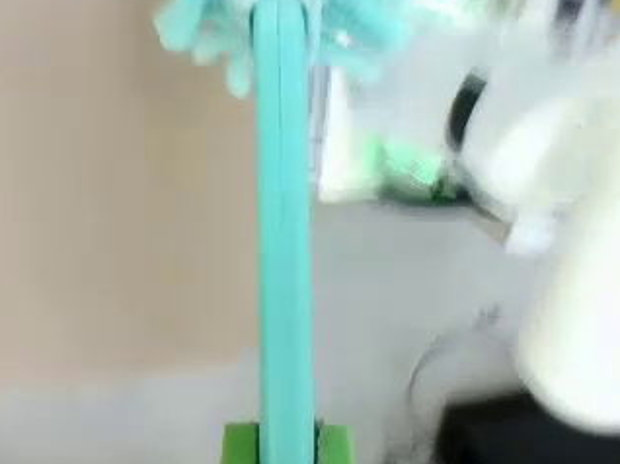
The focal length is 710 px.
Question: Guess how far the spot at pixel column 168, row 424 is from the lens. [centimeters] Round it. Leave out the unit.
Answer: 167

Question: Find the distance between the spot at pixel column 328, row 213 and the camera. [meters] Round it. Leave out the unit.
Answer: 1.58

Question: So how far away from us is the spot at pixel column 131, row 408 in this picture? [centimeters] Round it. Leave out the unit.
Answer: 161

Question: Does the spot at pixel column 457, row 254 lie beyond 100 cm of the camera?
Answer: Yes

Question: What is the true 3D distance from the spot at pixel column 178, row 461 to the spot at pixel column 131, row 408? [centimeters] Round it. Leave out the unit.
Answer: 22

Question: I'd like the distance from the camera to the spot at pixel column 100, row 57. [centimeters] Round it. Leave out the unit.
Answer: 44

